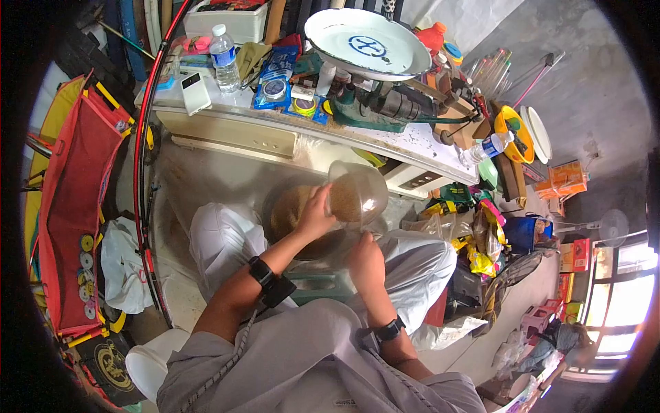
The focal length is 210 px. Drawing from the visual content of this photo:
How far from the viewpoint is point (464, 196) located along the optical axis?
3.052 feet

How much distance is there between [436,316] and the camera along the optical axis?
0.801m

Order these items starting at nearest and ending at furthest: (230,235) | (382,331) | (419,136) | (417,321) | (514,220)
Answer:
(382,331)
(230,235)
(417,321)
(419,136)
(514,220)

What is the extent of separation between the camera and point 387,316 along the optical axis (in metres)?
0.351

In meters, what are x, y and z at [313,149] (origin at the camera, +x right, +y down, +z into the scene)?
(-0.122, -0.227, 0.875)

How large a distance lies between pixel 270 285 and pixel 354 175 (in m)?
0.319

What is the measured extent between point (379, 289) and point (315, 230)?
0.182m

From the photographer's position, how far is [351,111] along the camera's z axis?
20.29 inches

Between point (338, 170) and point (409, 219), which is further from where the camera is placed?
point (409, 219)

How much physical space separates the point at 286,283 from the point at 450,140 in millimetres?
631

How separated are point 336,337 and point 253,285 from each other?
18.1 cm

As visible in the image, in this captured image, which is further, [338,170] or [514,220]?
[514,220]

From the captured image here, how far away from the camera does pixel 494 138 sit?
1.725 feet

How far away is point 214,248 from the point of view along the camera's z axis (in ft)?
1.177

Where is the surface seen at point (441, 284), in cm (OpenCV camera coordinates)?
(26.8, 22.3, 49.2)

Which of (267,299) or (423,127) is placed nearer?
(267,299)

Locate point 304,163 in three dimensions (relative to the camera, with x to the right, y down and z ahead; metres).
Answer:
(-0.152, -0.158, 0.836)

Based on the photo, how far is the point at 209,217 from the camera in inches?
14.97

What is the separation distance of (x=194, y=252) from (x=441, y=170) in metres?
0.732

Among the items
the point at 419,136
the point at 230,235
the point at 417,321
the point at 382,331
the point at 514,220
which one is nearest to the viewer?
the point at 382,331

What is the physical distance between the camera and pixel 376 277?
1.230 ft

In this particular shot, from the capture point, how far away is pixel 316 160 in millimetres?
853

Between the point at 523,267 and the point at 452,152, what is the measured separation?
4.729 feet
